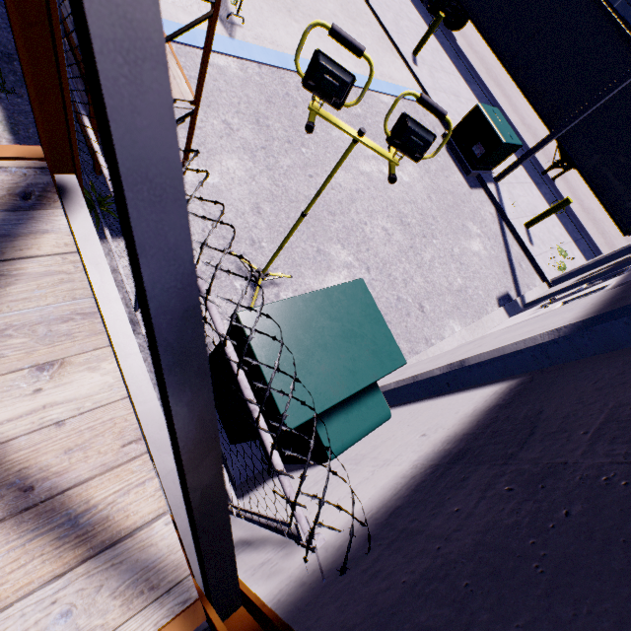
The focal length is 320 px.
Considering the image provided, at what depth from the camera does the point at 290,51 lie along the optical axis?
6.96 m

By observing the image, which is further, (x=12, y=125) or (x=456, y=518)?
(x=12, y=125)

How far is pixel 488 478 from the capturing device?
1143 millimetres

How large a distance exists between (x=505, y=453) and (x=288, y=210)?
4576 millimetres

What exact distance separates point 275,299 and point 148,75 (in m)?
3.91

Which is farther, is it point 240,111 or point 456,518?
point 240,111

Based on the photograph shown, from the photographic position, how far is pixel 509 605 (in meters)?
0.66

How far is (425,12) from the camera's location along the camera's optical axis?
13531mm

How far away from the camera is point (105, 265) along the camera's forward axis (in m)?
1.37

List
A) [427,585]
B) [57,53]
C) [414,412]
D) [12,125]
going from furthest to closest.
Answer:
[12,125] > [414,412] > [57,53] > [427,585]

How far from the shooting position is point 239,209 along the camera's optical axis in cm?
459

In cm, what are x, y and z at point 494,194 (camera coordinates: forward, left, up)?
(919, -521, 352)

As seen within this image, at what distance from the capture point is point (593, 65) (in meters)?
10.4

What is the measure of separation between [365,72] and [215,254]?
25.0 feet

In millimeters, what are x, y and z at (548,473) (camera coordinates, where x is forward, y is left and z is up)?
(1010, -746, -506)

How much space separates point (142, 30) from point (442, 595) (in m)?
1.19

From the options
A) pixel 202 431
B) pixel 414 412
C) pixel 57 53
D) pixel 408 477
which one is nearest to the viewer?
pixel 202 431

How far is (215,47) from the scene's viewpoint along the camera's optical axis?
5734mm

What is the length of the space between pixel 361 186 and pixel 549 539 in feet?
20.9

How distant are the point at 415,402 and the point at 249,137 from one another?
16.2 feet

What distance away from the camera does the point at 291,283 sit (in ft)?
14.8

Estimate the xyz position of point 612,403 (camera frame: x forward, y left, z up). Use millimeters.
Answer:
(1240, -1169, -347)

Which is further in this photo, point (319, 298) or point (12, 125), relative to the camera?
point (12, 125)
